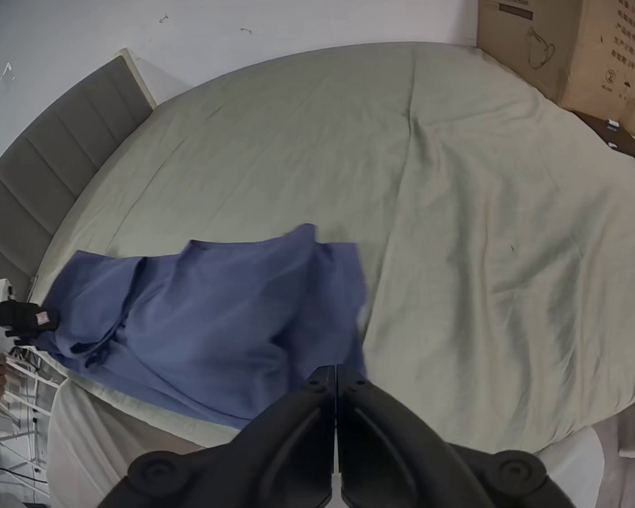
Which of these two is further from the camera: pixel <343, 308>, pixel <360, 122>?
pixel <360, 122>
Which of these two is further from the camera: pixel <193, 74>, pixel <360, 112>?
pixel <193, 74>
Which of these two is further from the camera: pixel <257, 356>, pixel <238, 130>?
pixel <238, 130>
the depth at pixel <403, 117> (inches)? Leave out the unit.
14.4
